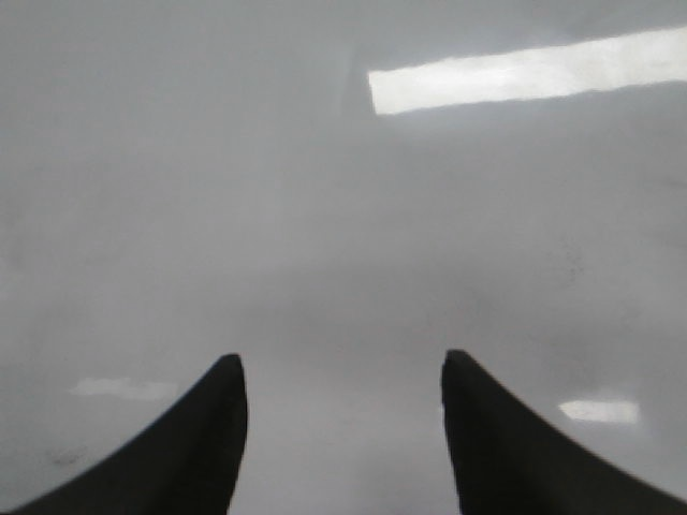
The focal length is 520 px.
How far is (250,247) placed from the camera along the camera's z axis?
10.09 inches

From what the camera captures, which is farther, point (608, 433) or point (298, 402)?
point (298, 402)

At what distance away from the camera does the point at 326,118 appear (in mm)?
251

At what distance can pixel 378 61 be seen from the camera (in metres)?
0.246

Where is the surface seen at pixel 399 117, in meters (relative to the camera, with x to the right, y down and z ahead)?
(0.024, -0.059, 0.241)

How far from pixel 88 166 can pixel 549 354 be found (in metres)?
0.248

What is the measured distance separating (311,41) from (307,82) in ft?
0.066

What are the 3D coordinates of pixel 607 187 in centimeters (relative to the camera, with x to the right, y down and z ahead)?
(10.7, -2.4, 21.8)

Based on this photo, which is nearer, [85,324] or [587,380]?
[587,380]

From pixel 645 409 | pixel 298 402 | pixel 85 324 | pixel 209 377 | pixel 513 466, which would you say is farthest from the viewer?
pixel 85 324

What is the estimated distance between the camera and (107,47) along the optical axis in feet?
0.940

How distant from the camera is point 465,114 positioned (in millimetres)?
234

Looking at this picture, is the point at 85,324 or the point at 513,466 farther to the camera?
the point at 85,324

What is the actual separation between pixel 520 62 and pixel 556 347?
0.401 feet

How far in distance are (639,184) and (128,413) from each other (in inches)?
10.16

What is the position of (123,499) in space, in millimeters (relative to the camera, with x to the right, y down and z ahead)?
(-28, 31, 65)

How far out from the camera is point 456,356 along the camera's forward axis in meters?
0.112

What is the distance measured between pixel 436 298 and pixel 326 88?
112 millimetres

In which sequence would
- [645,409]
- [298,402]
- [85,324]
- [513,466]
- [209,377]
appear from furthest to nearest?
[85,324]
[298,402]
[645,409]
[209,377]
[513,466]

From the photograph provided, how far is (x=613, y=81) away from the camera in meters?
0.219

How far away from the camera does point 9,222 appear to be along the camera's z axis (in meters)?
0.295

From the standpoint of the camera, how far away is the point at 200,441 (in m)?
0.083
